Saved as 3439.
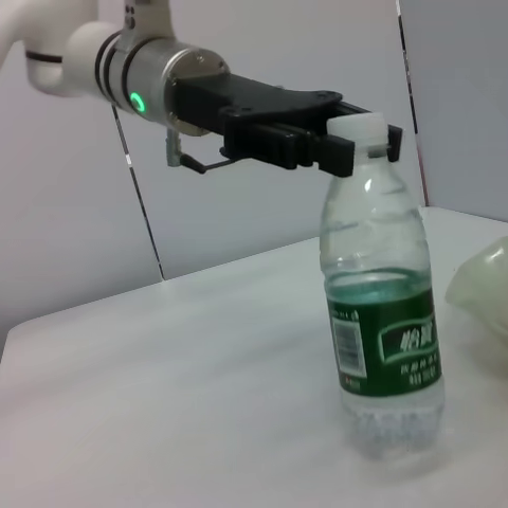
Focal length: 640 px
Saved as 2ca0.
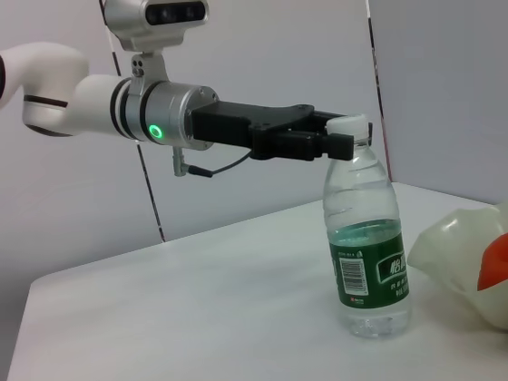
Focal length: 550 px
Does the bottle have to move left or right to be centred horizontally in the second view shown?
left

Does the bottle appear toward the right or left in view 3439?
right

